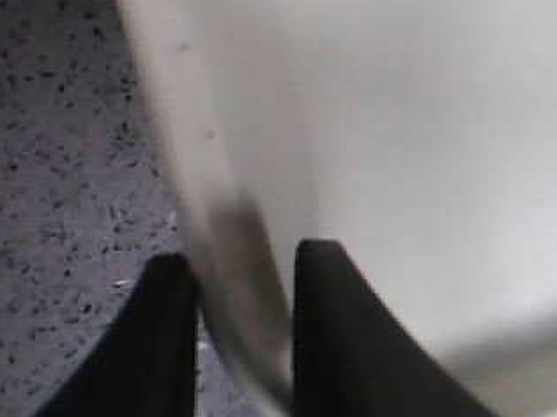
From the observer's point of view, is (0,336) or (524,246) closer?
(524,246)

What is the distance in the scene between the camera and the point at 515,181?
0.147 metres

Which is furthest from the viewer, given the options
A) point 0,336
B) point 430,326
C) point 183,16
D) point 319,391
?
point 0,336

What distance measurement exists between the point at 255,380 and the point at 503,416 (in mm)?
42

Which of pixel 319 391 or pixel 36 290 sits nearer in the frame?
pixel 319 391

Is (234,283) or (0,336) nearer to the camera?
(234,283)

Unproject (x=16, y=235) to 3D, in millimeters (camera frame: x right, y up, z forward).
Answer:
(-63, -7, 210)

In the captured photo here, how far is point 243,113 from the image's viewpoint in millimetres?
136

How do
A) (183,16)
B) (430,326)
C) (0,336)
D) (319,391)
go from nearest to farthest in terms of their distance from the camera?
(319,391) → (183,16) → (430,326) → (0,336)

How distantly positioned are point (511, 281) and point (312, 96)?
48mm

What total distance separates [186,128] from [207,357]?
0.331 ft

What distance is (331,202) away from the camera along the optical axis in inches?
5.62

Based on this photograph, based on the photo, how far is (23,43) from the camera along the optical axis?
0.662 ft

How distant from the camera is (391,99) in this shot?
13.9 cm

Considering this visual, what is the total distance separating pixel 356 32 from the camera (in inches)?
5.31

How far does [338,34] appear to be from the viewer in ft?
0.441

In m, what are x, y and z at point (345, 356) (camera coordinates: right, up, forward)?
(0.007, -0.015, 0.091)

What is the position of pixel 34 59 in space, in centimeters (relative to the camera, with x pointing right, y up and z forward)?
(-5.8, 3.5, 20.3)

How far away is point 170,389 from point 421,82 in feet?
0.241

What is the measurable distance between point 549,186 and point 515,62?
2.2cm

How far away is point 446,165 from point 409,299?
23mm

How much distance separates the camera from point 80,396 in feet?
0.272

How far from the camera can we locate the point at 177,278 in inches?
4.17
